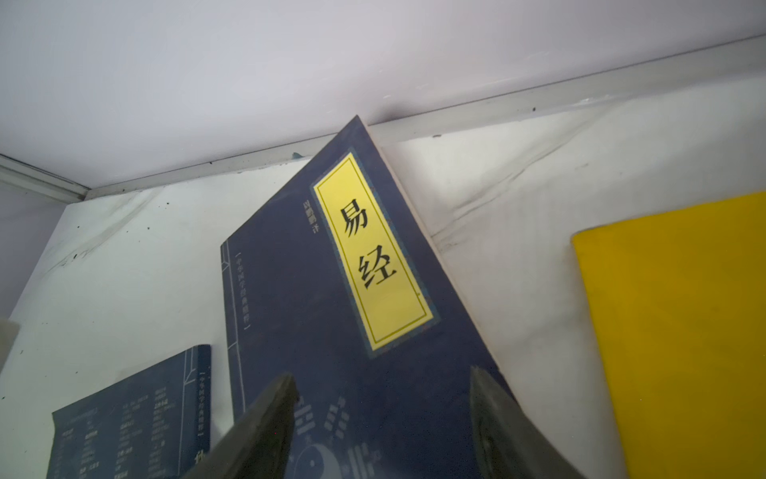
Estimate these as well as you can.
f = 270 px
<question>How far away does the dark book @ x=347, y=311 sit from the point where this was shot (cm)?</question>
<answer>Estimated at 12.5 centimetres.</answer>
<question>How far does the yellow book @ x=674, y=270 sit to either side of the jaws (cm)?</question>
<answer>8.7 centimetres right.</answer>
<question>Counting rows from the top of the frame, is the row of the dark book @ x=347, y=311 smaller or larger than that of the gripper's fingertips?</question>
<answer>The row number is smaller for the dark book @ x=347, y=311.</answer>
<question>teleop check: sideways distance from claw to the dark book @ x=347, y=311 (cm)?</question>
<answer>My estimate is 1.3 centimetres left.</answer>
